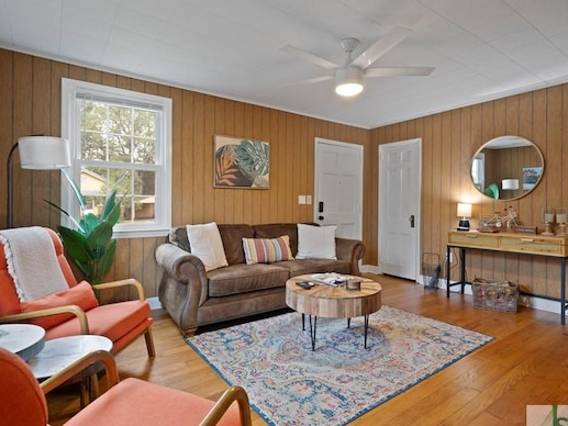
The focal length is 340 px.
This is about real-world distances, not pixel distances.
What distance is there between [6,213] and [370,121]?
4791mm

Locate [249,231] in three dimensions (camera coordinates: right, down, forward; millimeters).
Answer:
(-421, 227, 4166)

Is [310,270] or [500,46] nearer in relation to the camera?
[500,46]

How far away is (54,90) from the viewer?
320 centimetres

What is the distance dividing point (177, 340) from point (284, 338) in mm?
909

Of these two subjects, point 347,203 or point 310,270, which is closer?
point 310,270

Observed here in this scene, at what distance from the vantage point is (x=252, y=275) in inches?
129

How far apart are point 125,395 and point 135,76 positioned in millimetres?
3266

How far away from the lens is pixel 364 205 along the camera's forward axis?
5769mm

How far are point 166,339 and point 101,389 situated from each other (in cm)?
76

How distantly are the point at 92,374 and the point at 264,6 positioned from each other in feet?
8.15

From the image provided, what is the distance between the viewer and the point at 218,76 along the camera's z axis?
11.8ft

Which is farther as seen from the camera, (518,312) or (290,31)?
(518,312)

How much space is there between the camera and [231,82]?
12.4 feet

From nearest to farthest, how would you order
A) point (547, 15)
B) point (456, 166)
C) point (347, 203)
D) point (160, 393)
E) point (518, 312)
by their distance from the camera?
point (160, 393), point (547, 15), point (518, 312), point (456, 166), point (347, 203)

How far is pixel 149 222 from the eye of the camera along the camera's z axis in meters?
3.79

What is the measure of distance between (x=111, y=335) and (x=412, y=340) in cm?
227

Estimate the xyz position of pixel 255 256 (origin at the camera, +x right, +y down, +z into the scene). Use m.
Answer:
(-0.33, 0.50, 3.86)

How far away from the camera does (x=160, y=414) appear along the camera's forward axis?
4.01 feet

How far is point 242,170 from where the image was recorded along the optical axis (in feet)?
14.3

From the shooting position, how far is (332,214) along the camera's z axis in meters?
5.39

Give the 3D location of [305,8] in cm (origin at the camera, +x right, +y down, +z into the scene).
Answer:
(15, -140, 234)

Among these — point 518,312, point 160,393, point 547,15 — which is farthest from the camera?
point 518,312
